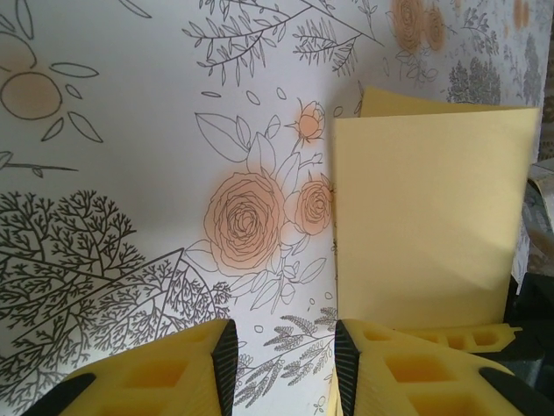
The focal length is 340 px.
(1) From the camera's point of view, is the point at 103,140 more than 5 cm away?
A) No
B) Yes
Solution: B) Yes
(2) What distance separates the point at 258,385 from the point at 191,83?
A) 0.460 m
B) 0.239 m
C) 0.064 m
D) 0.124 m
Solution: D) 0.124 m
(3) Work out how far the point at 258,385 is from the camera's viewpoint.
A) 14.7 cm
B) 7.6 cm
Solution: A) 14.7 cm
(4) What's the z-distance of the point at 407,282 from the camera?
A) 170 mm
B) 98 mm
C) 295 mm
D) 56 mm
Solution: A) 170 mm
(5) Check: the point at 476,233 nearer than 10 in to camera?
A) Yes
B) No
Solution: A) Yes
